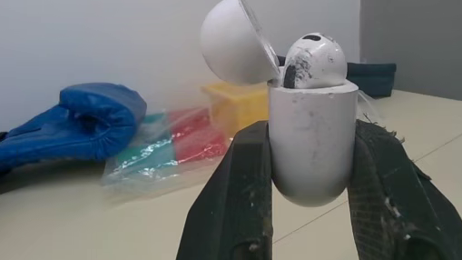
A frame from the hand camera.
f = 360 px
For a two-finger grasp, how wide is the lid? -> 1.4 centimetres
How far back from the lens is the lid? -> 8.0 centimetres
